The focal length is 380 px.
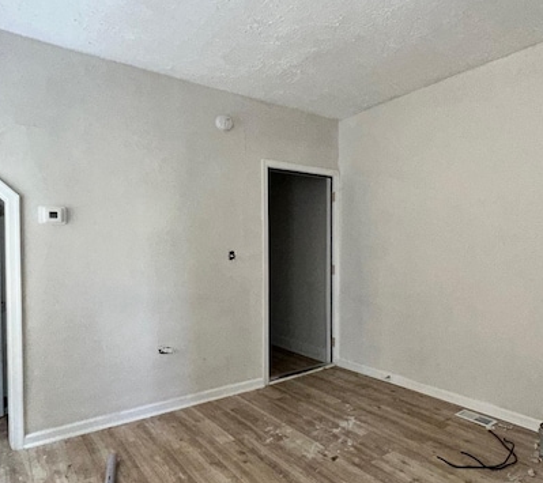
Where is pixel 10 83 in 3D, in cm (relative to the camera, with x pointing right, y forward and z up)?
(-175, 257, 105)

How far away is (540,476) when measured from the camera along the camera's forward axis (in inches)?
85.9

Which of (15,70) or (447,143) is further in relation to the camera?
(447,143)

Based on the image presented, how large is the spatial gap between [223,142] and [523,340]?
2944mm

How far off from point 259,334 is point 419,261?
1682 millimetres

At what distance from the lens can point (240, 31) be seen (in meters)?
2.55

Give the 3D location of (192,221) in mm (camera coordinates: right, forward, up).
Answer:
(-691, 3315, 170)

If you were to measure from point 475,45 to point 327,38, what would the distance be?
42.5 inches

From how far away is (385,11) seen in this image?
230cm

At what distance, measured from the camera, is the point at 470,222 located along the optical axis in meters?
3.12

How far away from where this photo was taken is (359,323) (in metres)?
4.07

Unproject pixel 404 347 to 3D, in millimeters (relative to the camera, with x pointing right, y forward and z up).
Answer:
(1297, 3614, -1039)

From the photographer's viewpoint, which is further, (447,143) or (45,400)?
(447,143)

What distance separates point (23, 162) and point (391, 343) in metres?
3.48

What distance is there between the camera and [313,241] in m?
4.59

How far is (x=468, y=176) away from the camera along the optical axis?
3136 mm

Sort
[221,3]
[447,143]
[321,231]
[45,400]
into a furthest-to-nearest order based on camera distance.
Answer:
[321,231]
[447,143]
[45,400]
[221,3]

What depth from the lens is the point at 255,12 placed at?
2.34 metres

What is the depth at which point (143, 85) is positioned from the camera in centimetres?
309

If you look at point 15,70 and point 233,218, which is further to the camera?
point 233,218

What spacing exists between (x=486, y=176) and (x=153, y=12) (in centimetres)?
268

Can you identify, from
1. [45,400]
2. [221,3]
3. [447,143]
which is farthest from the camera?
[447,143]

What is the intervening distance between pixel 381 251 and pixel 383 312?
0.63 m
